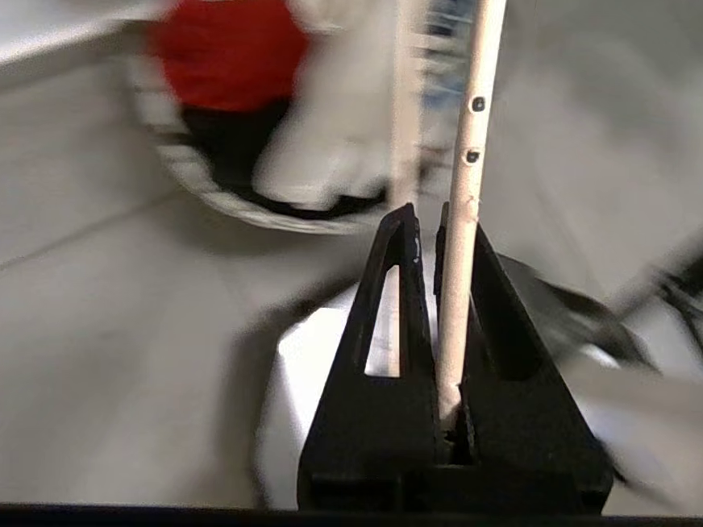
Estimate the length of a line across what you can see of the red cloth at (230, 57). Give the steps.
Actual span ≈ 11.1 cm
Opposite edges: (228, 0), (232, 110)
Span in the image = √((232 - 228)² + (110 - 0)²) = 110 px
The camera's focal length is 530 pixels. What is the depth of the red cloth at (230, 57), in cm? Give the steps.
Depth = focal length × actual span / span in the image = 530 × 11.1 / 110 = 53.5 cm
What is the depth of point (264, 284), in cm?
83.8
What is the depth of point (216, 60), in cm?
54.7
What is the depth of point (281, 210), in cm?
56.7
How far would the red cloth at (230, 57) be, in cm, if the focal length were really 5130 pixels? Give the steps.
Depth = focal length × actual span / span in the image = 5130 × 11.1 / 110 = 517.7 cm
